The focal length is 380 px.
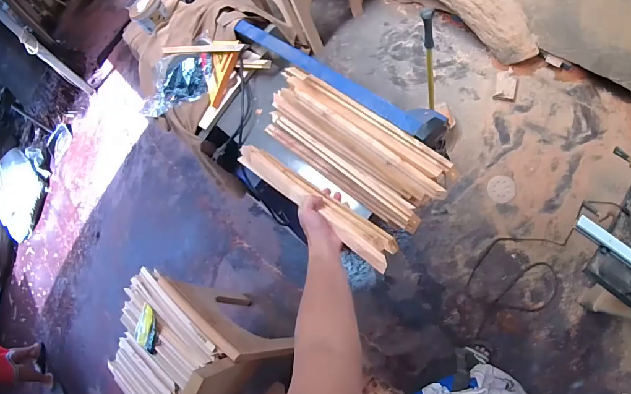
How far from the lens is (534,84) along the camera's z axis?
1630mm

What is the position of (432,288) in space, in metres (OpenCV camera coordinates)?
(0.464, 0.374, 1.460)

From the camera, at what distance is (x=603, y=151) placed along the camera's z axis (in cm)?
141.8

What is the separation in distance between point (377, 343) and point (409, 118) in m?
1.065

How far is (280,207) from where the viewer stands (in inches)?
48.63

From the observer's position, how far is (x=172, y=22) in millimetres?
1247

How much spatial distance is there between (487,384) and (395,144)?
448 mm

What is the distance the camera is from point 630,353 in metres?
1.093

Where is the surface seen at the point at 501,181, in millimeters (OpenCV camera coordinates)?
(802, -73, 1511)

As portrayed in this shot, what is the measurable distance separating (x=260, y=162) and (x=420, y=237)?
0.936 meters

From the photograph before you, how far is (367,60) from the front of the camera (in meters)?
1.947

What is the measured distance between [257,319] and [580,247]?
1.506m

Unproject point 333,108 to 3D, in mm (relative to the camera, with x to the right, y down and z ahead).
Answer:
(31, -177, 756)

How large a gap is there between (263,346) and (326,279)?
64.0 cm

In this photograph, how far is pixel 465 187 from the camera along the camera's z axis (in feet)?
5.034

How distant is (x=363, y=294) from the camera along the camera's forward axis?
1510mm

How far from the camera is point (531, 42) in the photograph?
1601mm
